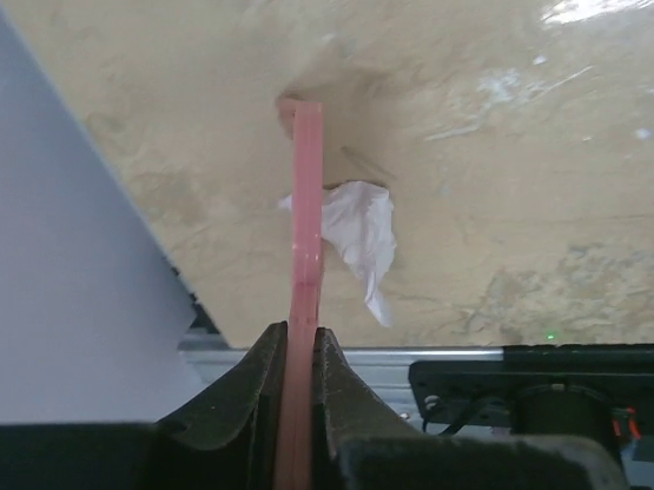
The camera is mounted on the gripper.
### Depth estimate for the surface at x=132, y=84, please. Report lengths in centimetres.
around 24.5 cm

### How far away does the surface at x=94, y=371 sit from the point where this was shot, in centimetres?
around 32.0 cm

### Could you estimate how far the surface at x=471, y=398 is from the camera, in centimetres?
around 34.7 cm

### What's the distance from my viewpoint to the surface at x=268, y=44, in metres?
around 0.213 m

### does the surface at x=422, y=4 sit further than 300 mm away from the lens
nope

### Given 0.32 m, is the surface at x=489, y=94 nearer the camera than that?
yep

